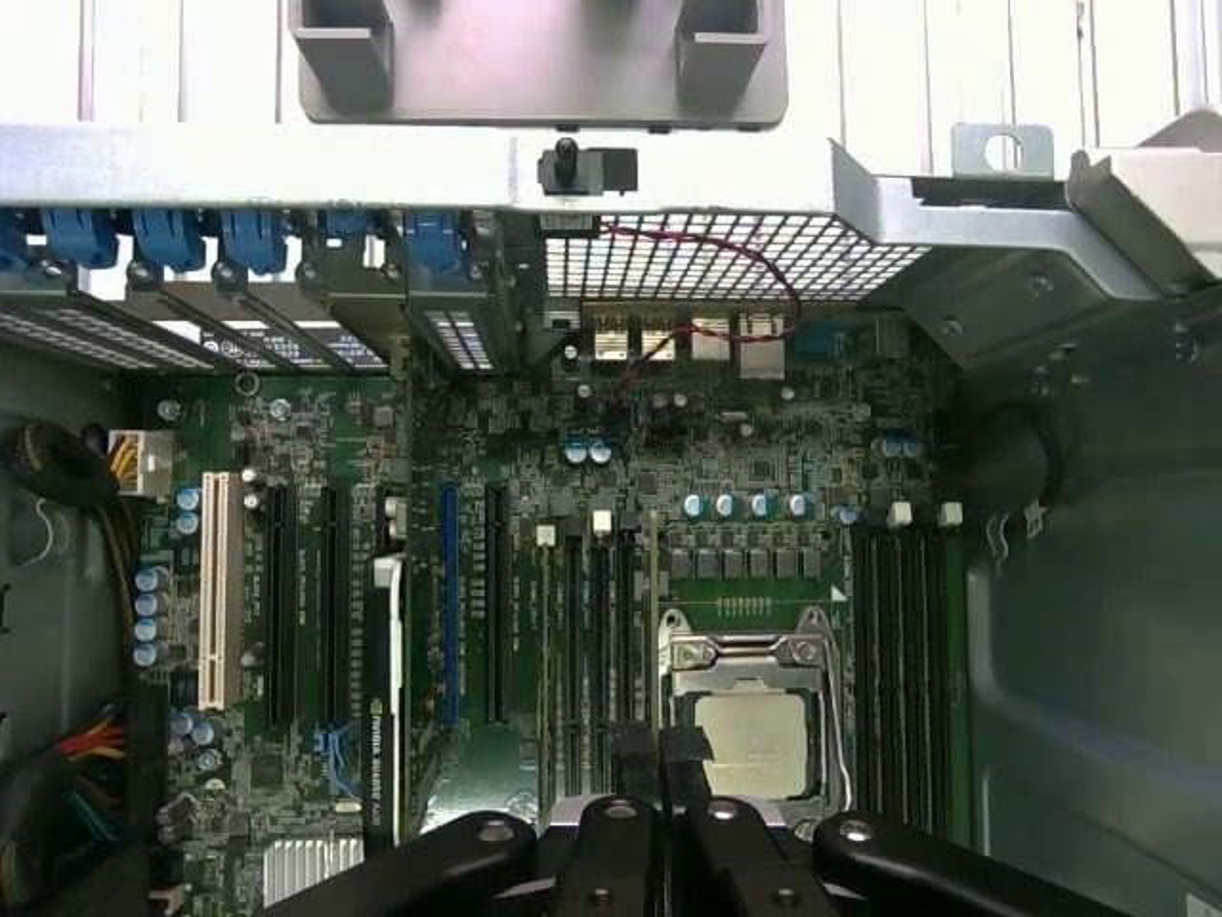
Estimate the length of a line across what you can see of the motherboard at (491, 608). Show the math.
Real size ≈ 31.3 cm
Opposite edges: (152, 647), (958, 556)
Size in the image = √((958 − 152)² + (647 − 556)²) = 811 px
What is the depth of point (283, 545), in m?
0.284
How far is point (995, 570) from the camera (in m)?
0.290
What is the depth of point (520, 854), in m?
0.096
